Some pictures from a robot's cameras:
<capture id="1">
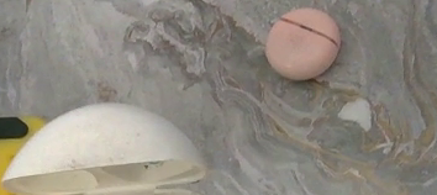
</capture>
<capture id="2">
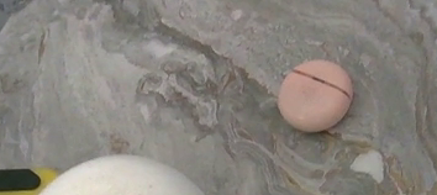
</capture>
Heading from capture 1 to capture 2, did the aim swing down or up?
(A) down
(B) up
(B)
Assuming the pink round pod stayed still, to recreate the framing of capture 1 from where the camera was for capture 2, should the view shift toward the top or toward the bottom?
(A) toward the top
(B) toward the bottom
(B)
